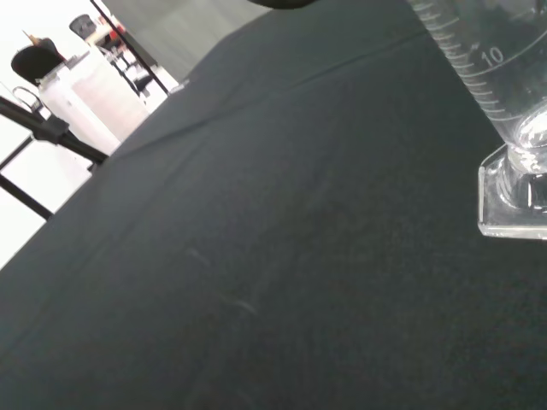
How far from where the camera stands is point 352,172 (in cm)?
31.3

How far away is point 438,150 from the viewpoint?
278 millimetres

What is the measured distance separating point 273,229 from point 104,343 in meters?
0.134

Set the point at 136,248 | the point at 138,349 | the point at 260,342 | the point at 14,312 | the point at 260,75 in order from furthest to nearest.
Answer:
the point at 260,75 > the point at 14,312 > the point at 136,248 > the point at 138,349 > the point at 260,342

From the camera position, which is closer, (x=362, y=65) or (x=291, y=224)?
(x=291, y=224)

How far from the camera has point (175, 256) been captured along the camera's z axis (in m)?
0.373

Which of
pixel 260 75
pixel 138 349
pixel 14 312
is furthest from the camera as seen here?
pixel 260 75

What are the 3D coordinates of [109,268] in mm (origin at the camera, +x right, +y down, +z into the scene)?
(-137, 52, 431)

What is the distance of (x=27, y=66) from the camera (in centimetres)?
317.9

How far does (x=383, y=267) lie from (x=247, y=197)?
161 millimetres

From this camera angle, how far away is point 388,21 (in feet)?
1.567

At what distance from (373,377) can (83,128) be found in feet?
9.300

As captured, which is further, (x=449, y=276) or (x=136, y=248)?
(x=136, y=248)

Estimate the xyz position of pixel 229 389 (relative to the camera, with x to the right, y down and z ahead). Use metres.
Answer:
(-0.021, 0.083, 0.236)

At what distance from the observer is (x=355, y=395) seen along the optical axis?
7.58 inches

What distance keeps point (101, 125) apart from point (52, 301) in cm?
248.3

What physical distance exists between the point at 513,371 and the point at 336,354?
70mm

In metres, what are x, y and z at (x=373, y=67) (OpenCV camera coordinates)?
(0.078, -0.111, 0.417)

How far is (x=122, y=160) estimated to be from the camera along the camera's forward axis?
692 millimetres

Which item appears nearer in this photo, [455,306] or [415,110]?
[455,306]

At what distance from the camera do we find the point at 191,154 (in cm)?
53.4

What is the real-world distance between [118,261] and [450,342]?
0.313 metres

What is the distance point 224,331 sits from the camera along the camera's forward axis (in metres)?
0.270
